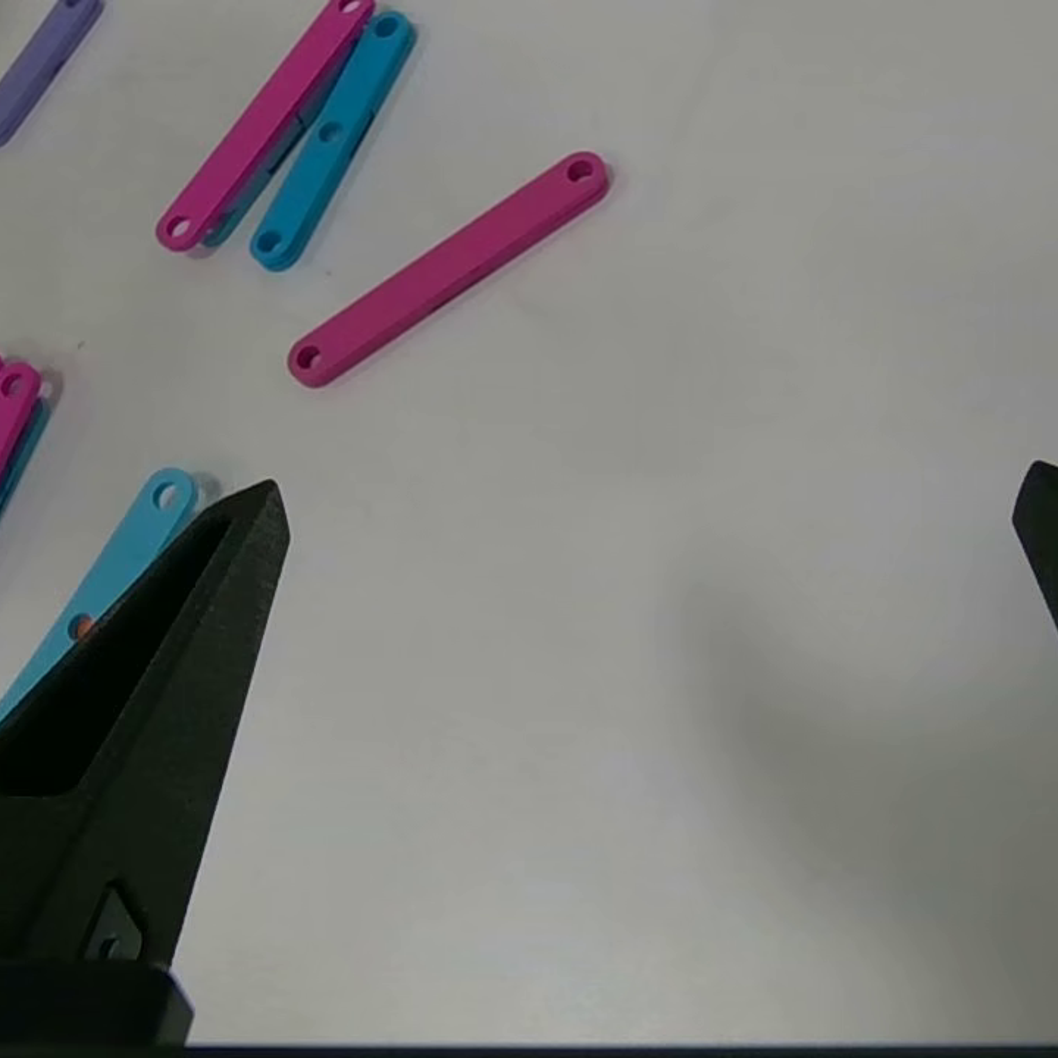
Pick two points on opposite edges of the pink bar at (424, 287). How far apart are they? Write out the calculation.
Physical span: about 12.8 cm
Endpoints: (294, 376), (604, 164)
Span in pixels = sqrt((604 - 294)^2 + (376 - 164)^2) = 376 px
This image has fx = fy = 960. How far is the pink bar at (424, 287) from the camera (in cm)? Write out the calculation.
Distance from the camera = focal length * physical span / span in pixels = 960 * 12.8 / 376 = 32.7 cm
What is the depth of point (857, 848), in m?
0.239
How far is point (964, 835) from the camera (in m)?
0.234
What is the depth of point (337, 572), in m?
0.303
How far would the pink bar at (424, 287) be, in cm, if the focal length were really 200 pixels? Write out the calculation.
Distance from the camera = focal length * physical span / span in pixels = 200 * 12.8 / 376 = 6.8 cm
